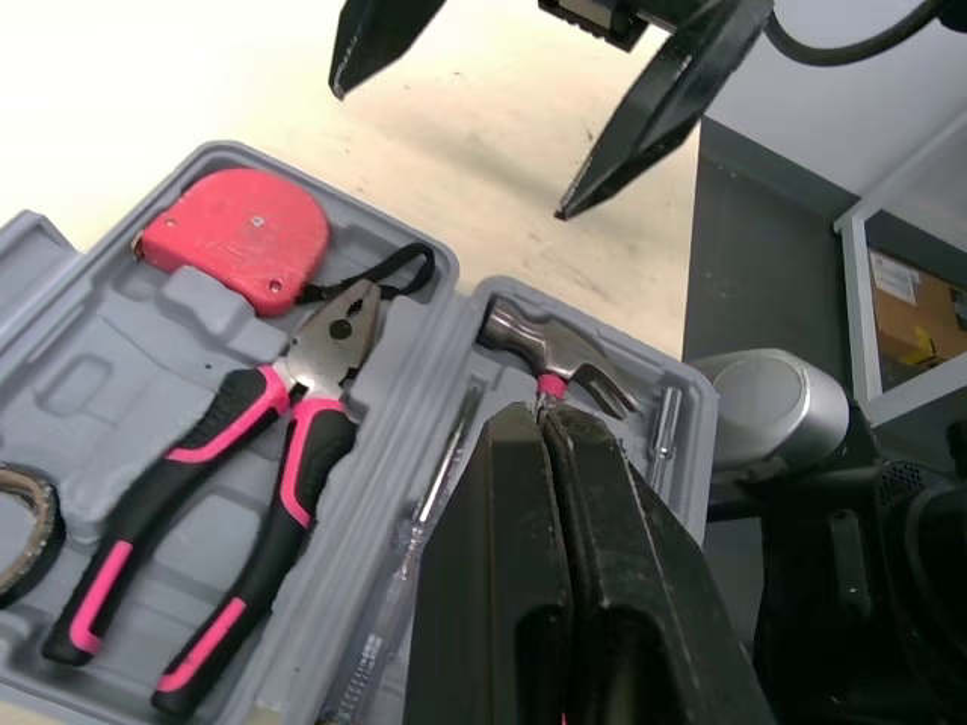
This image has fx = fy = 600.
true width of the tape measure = 6 cm.
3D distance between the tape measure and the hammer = 13 cm.
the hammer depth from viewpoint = 25 cm.
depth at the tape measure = 22 cm.
